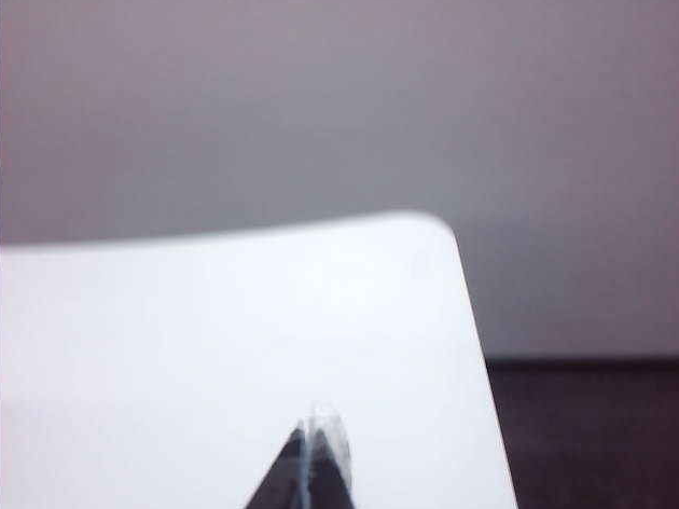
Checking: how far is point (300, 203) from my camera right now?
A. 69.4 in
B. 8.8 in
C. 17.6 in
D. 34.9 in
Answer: D
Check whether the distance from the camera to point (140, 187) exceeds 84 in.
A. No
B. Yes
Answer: A
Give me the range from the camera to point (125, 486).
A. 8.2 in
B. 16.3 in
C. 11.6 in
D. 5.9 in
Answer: C
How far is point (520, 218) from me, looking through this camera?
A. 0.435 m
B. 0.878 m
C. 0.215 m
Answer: B
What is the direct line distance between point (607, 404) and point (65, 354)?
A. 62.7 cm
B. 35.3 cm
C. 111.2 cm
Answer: C
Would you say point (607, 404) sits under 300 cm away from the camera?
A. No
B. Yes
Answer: B
